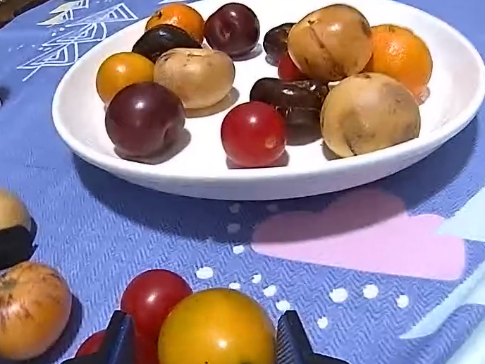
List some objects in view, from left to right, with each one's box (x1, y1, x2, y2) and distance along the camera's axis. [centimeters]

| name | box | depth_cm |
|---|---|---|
| dark brown date | [132, 23, 201, 63] | 25.9 |
| yellow potato | [153, 48, 235, 109] | 23.1 |
| red tomato | [221, 102, 286, 167] | 18.5 |
| dark brown date | [250, 78, 329, 116] | 19.6 |
| dark brown date | [262, 23, 295, 66] | 27.1 |
| red tomato | [278, 53, 305, 82] | 23.1 |
| dark brown date | [282, 109, 321, 145] | 20.1 |
| yellow potato | [321, 73, 421, 157] | 16.8 |

